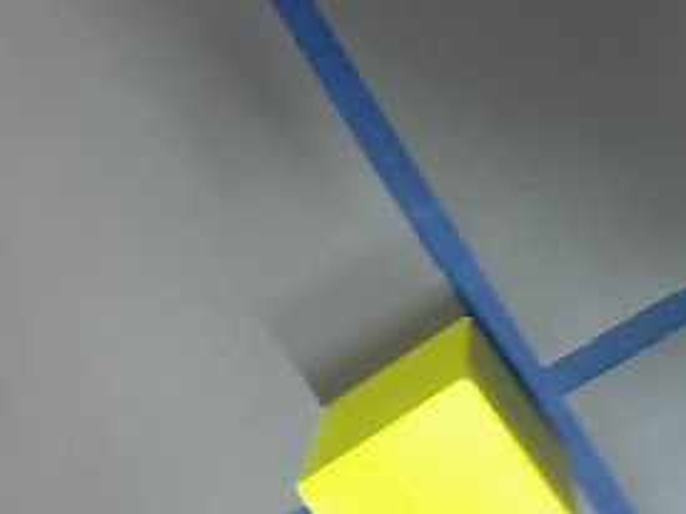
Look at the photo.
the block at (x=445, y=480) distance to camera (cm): 29
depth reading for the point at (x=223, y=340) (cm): 33
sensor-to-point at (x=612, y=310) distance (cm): 31
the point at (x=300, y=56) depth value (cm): 30
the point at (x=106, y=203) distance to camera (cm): 32
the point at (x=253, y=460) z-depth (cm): 33
